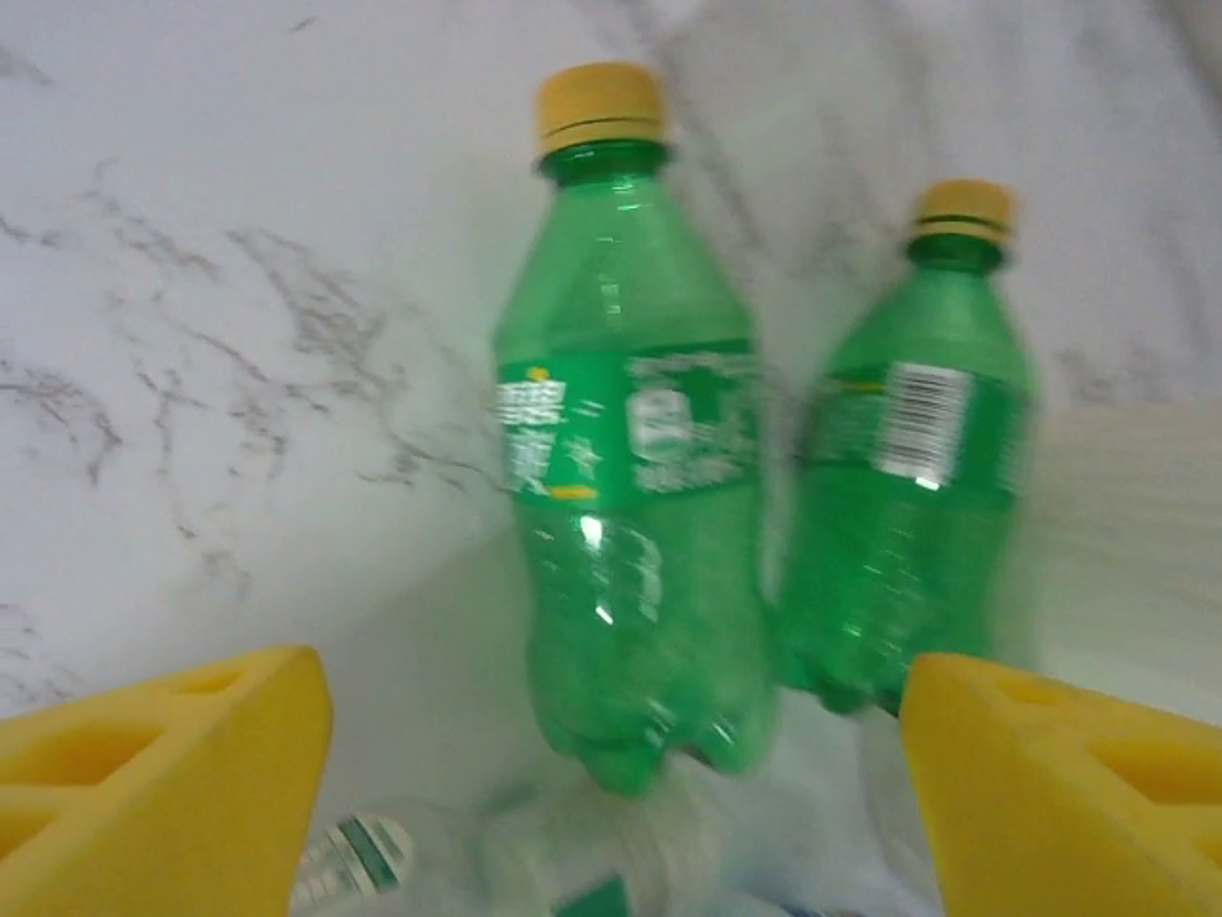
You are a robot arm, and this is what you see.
(1) Looking at the picture, what's the actual width of the yellow cap?
Solution: 1.7 cm
(2) The bin seen at column 1144, row 535 from the yellow cap seen at column 602, row 107, distance?
Solution: 18.4 cm
(3) Length of the yellow cap?
Solution: 2.8 cm
(4) At what distance from the camera does the yellow cap appear?
Solution: 16.0 cm
